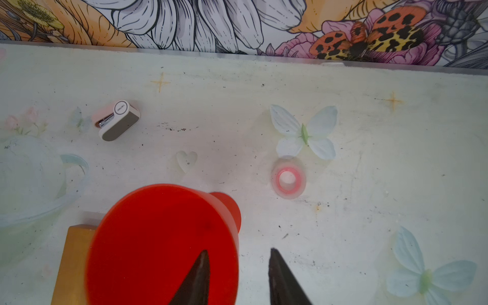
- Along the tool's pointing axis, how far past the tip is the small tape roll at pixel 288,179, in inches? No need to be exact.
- I'd say 6in.
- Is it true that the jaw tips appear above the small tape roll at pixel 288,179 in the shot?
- No.
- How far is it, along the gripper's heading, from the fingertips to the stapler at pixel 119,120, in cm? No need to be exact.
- 20cm from the fingertips.
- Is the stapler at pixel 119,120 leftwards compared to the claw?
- yes
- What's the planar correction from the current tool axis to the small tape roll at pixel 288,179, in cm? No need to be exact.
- Move 8cm to the right and 5cm down.
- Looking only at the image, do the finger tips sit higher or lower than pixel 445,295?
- The finger tips are higher in the image.
